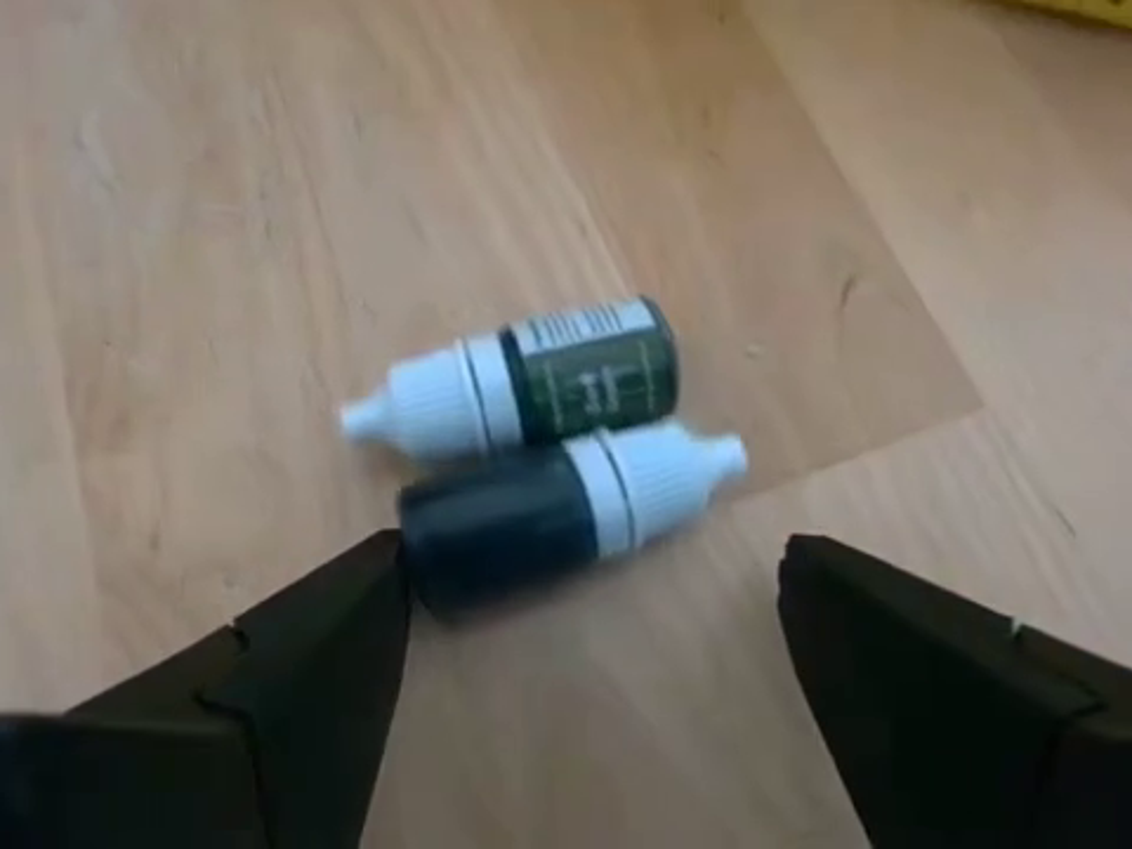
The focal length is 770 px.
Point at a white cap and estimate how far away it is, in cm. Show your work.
Position in the image: (652, 470)
Endpoints: (649, 426), (680, 525)
Apparent size = √((680 - 649)² + (525 - 426)²) = 104 px
Real size ≈ 1.5 cm
Distance from the camera = focal length × real size / apparent size = 770 × 1.5 / 104 = 11.1 cm
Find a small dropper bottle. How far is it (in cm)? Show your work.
Position in the image: (553, 508)
Endpoints: (554, 447), (591, 559)
Apparent size = √((591 - 554)² + (559 - 447)²) = 118 px
Real size ≈ 1.6 cm
Distance from the camera = focal length × real size / apparent size = 770 × 1.6 / 118 = 10.4 cm
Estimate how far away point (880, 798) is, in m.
0.08
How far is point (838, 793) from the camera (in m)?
0.10
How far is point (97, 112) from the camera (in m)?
0.14
